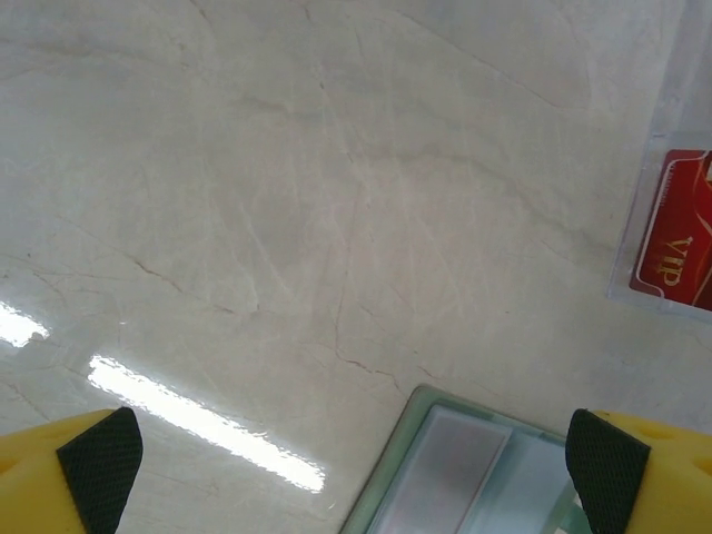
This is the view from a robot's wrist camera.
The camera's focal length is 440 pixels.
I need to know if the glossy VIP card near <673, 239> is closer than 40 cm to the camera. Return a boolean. true
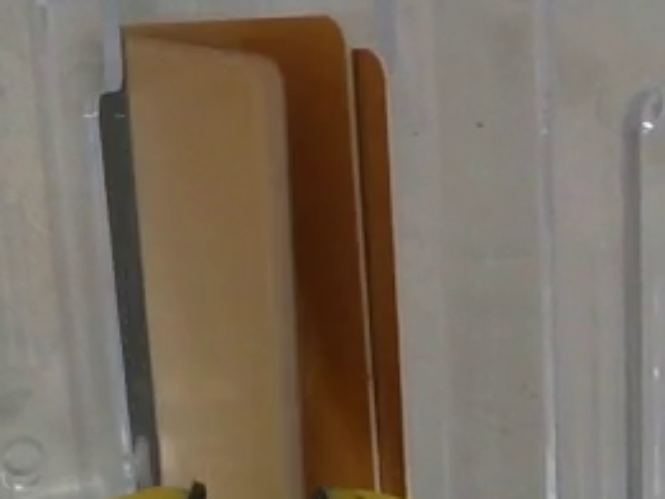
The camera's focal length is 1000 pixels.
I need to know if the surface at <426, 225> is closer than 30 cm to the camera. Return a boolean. true
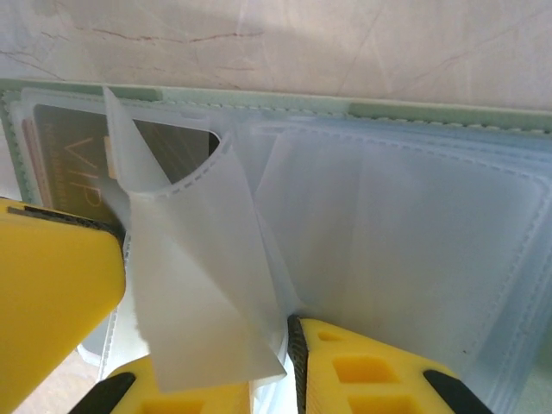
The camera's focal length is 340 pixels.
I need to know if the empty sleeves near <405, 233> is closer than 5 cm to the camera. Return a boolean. false
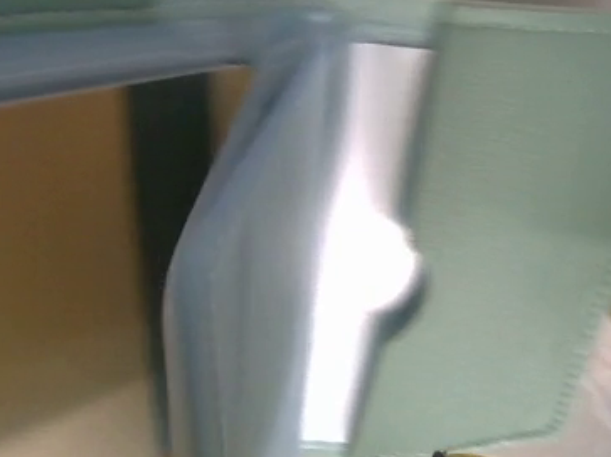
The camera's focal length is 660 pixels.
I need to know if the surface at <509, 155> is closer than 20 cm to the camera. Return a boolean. true
